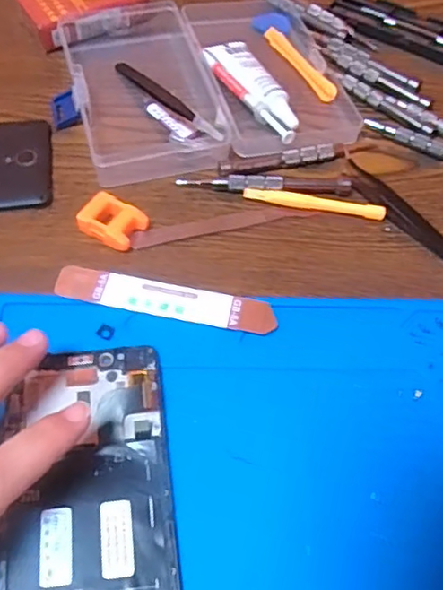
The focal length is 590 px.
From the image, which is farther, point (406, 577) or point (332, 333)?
point (332, 333)

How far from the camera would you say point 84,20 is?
0.422m

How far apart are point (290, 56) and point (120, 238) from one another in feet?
0.656

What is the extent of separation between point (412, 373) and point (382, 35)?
27.6 centimetres

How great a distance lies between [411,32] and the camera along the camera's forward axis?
1.468 ft

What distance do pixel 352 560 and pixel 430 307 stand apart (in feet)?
0.463

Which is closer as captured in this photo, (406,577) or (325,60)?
(406,577)

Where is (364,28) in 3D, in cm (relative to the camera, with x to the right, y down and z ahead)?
(10.7, -20.0, 44.8)

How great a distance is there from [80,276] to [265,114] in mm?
159

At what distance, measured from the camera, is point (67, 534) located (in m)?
0.245

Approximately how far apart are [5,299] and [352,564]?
213mm

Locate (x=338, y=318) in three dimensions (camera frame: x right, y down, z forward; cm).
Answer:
(6.2, 1.3, 31.3)

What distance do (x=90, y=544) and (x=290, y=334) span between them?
5.46 inches

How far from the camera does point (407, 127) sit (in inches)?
15.38

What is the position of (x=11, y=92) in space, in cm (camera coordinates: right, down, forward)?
(-14.4, -13.9, 40.4)

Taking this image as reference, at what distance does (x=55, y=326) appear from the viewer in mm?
301

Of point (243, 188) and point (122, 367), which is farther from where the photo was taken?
point (243, 188)

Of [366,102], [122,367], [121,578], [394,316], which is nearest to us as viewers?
[121,578]

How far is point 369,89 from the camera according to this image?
0.410m

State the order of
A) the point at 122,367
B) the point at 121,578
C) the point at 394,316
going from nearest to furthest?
the point at 121,578
the point at 122,367
the point at 394,316

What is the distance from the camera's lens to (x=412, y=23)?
17.82 inches

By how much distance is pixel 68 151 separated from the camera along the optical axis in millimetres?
373

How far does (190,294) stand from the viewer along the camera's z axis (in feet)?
1.028
